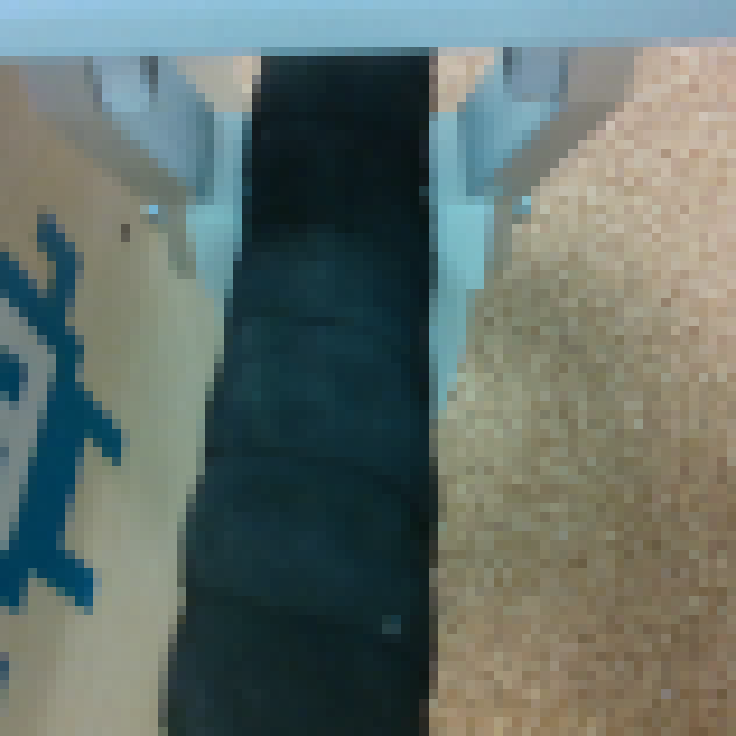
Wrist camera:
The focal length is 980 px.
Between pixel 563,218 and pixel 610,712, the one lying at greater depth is pixel 563,218.
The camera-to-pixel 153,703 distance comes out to 21 centimeters.
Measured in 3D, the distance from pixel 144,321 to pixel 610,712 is 15 centimeters.
